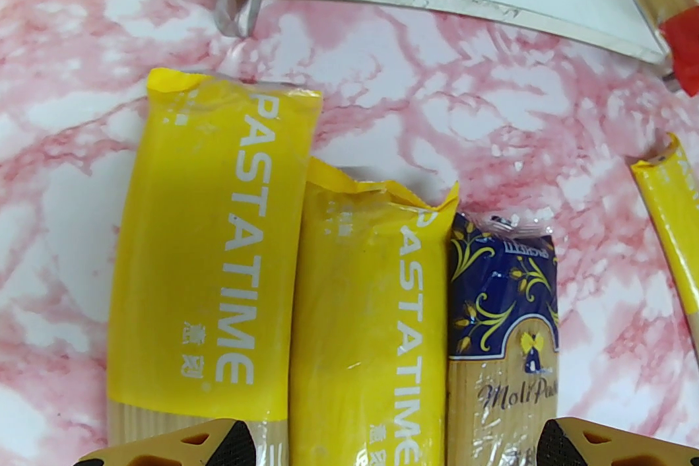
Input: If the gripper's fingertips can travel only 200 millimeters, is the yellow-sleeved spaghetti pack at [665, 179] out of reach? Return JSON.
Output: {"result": true}
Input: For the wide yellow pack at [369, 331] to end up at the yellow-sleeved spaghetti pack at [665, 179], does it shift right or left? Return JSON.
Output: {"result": "right"}
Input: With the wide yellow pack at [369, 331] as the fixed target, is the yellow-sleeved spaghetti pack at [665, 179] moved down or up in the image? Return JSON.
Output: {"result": "down"}
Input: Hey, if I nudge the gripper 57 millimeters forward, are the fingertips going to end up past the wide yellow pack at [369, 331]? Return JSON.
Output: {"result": false}
